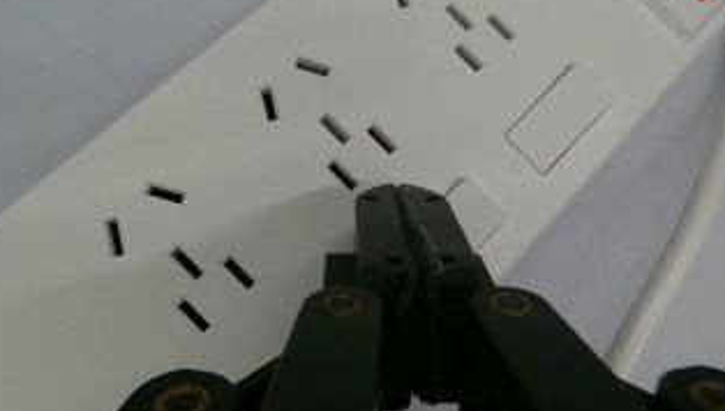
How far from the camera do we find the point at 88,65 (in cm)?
13.6

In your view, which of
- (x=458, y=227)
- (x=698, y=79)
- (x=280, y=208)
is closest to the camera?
(x=458, y=227)

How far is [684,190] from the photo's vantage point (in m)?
0.156

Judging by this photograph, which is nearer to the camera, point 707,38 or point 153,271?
point 153,271

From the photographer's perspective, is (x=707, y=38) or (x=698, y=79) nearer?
(x=707, y=38)

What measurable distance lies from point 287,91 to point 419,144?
0.108 ft

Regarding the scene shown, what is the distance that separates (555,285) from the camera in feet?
0.468

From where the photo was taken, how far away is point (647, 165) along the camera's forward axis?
0.509 ft

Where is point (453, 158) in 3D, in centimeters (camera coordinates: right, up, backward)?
(2.2, 1.1, -12.0)

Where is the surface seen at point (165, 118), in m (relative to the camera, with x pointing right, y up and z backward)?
(-0.044, 0.019, -0.112)

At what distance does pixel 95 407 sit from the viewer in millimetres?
97

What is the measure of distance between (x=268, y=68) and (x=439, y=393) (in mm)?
81

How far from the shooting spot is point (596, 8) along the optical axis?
0.134 m

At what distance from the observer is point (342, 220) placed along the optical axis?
11.2cm

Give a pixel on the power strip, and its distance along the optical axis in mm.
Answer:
(335,144), 116 mm

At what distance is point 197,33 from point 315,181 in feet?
0.206

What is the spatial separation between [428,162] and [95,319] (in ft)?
0.260

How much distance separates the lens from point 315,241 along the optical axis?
0.363ft
